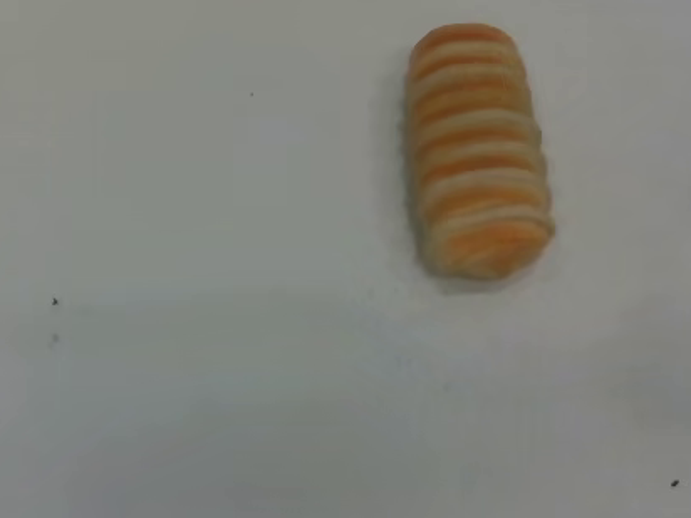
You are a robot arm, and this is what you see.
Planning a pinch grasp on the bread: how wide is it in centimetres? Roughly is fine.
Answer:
approximately 6 cm
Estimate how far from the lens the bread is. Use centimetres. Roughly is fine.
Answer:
approximately 48 cm
